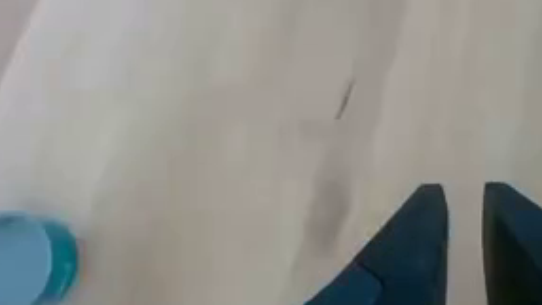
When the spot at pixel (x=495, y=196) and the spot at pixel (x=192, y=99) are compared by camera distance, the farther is the spot at pixel (x=192, y=99).
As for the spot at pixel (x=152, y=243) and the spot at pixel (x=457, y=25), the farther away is the spot at pixel (x=152, y=243).
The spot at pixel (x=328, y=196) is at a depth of 41.2 centimeters.
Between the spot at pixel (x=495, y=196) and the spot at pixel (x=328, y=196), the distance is 31.8 centimeters.
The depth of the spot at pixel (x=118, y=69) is 46.0 centimeters.
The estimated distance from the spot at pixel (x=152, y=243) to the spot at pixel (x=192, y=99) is 9.9 centimeters.
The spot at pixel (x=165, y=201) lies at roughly 43.4 centimeters from the camera.
